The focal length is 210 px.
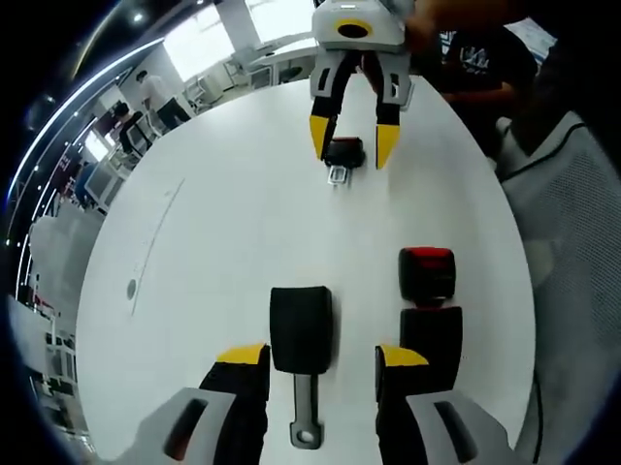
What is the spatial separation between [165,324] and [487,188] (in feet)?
1.550

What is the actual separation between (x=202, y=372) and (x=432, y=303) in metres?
0.248

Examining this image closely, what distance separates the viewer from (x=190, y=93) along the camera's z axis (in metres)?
2.397

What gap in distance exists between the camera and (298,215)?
236mm

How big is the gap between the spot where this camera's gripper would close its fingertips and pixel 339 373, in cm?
6.6

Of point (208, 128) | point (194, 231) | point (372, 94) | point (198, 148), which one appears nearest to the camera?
point (194, 231)

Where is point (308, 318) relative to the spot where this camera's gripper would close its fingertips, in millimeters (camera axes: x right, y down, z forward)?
(-13, -3, 38)

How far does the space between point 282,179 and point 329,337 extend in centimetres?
20.9

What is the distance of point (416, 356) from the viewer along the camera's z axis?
81 millimetres

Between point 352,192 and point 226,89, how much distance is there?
14.669 feet

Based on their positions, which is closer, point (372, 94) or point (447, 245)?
point (447, 245)

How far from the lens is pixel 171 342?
0.195 metres

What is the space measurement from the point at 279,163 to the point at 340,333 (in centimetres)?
24.7

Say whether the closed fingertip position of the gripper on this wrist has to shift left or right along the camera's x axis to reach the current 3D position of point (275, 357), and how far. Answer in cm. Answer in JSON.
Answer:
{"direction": "left", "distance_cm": 4.0}

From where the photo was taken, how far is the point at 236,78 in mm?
2629

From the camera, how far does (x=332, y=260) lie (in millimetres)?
202

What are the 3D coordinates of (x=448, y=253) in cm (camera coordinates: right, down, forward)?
(10.9, 0.6, 15.0)

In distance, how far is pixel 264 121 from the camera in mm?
375

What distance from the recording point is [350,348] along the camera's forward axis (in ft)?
0.533

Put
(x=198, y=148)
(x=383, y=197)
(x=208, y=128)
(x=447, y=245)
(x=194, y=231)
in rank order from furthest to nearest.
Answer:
(x=208, y=128), (x=198, y=148), (x=194, y=231), (x=383, y=197), (x=447, y=245)

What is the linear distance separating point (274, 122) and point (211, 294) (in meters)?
0.346

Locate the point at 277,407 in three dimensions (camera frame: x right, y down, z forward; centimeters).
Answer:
(-4.0, 15.1, 14.7)

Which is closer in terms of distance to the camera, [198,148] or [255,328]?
[255,328]

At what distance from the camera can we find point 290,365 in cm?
14.5

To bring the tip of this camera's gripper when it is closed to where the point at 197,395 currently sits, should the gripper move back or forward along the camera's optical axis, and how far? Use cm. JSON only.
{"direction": "back", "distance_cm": 6.6}

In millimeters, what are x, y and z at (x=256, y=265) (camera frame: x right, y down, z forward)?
(-69, 21, 218)
